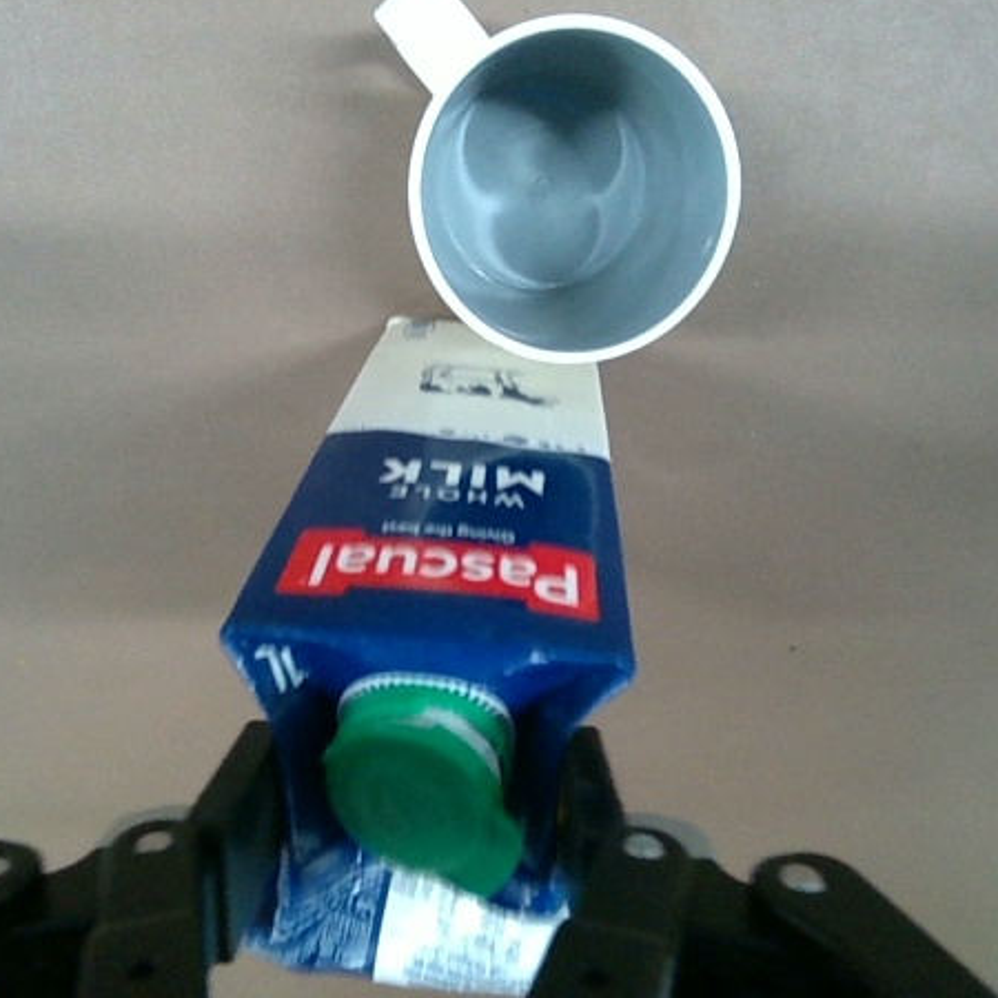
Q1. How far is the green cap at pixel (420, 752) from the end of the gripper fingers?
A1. The fingertips are 1.6 in from the green cap at pixel (420, 752).

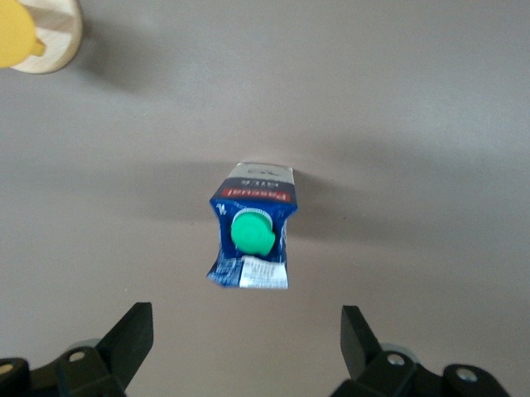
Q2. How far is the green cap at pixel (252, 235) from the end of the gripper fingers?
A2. The fingertips are 3.4 in from the green cap at pixel (252, 235).

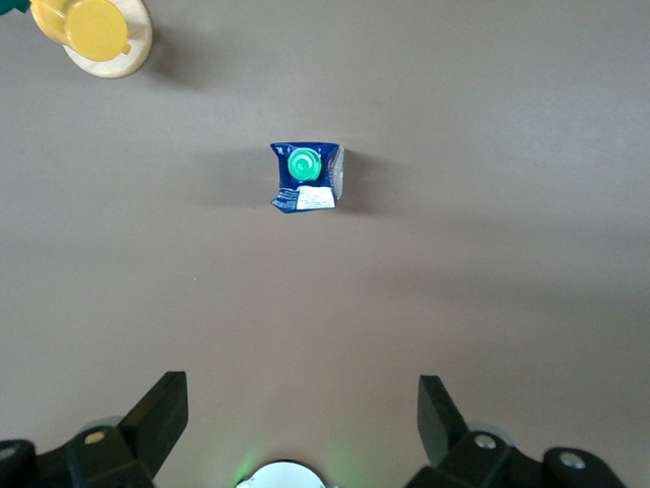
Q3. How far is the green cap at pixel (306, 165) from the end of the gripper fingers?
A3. The fingertips are 10.7 in from the green cap at pixel (306, 165).

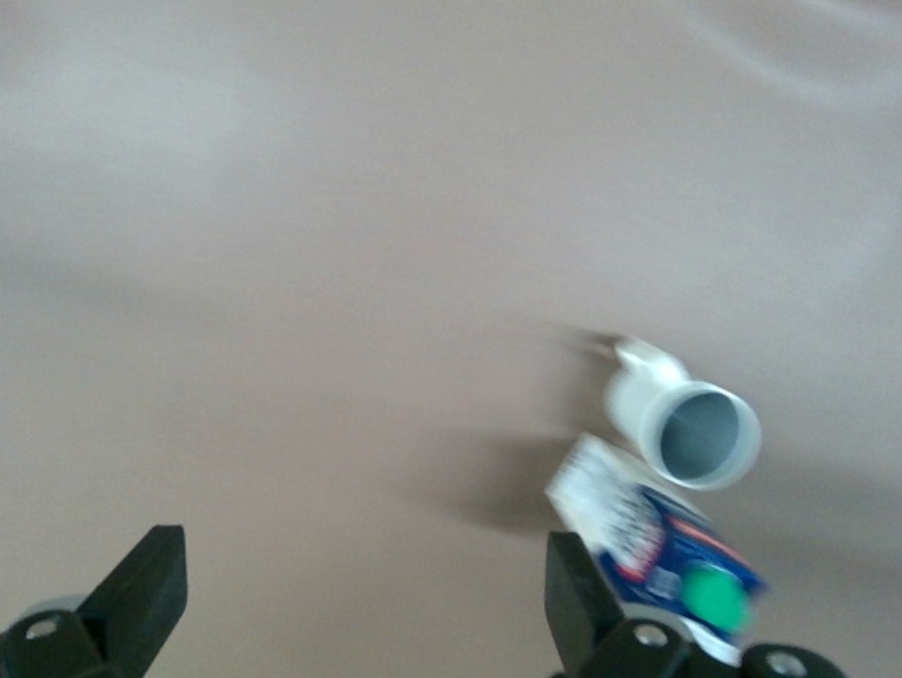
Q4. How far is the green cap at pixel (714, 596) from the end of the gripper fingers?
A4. The fingertips are 13.0 in from the green cap at pixel (714, 596).

